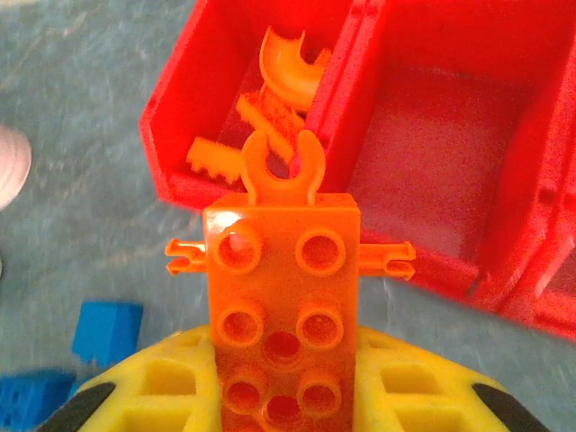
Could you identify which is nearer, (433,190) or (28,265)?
(433,190)

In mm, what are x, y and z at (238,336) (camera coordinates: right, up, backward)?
(-12, -27, -77)

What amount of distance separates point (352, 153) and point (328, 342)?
0.193 metres

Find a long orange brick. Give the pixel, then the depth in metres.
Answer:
(281, 271), 0.071 metres

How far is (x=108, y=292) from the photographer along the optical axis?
296 mm

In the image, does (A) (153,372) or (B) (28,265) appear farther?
(B) (28,265)

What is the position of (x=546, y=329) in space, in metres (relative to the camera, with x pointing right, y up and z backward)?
(0.139, -0.064, -0.190)

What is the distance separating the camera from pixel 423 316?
23.5 cm

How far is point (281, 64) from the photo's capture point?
10.68 inches

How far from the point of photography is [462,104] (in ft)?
0.858

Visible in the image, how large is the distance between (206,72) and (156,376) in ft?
0.798

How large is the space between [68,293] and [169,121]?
0.602ft

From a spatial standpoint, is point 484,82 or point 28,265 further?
point 28,265

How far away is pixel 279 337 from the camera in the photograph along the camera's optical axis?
0.076 meters

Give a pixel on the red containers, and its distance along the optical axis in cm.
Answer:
(172, 135), 25.3 cm

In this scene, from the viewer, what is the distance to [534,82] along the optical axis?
0.758ft

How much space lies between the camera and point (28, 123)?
1.216 feet

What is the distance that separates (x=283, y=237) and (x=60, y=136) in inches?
14.87

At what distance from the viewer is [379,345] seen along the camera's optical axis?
0.262ft
